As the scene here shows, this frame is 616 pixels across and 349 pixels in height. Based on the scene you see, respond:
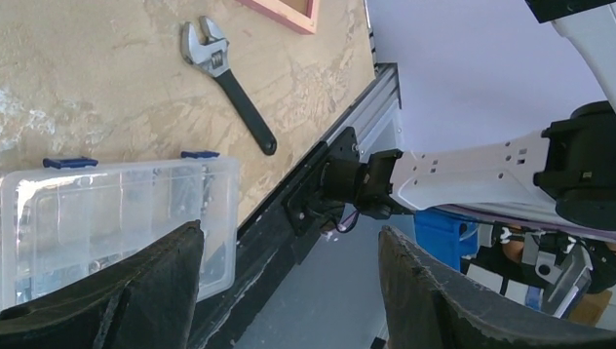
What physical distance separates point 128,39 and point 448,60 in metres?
0.57

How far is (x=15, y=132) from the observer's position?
0.29 metres

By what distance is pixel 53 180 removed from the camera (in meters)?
0.27

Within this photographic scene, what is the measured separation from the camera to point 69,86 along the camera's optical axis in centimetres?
31.1

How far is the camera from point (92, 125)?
1.082ft

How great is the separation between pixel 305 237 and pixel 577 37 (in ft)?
1.52

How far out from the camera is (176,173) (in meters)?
0.35

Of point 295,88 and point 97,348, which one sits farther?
point 295,88

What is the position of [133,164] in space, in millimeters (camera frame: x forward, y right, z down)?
(325, -136, -8)

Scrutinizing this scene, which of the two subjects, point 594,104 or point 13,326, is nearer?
point 13,326

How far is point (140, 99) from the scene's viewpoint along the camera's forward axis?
36.2 cm

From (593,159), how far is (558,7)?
185 millimetres

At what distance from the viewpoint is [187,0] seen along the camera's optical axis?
0.39 meters

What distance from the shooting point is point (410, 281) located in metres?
0.10

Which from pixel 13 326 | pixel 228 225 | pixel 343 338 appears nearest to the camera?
pixel 13 326

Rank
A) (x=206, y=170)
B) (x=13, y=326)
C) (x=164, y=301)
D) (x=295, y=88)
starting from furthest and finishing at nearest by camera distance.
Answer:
(x=295, y=88), (x=206, y=170), (x=164, y=301), (x=13, y=326)

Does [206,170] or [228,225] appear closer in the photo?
[206,170]

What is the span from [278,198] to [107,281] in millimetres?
459

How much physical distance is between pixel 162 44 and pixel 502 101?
1.944 feet

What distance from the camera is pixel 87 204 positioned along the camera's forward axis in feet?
0.97

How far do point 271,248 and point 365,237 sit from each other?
0.29 m

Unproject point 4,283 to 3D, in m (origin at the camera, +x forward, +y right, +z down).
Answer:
(0.264, -0.191, 0.068)

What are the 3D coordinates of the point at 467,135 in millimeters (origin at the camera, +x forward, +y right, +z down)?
(805, 309, -77)
